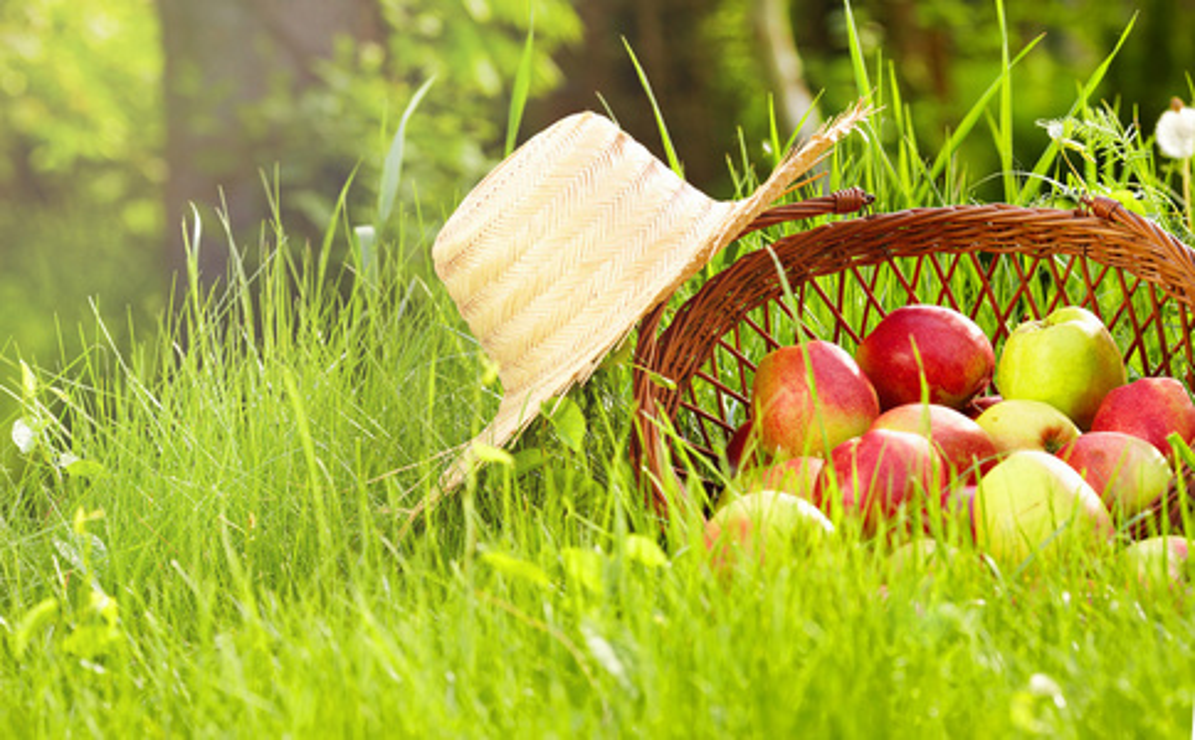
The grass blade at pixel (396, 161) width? 1.1 cm
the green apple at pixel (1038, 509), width 6.8 cm
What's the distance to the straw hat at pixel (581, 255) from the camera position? 105.5 cm
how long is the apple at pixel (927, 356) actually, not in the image 8.4 cm
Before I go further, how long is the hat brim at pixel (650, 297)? 30.7 cm
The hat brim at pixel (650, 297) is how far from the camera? 98.4 cm
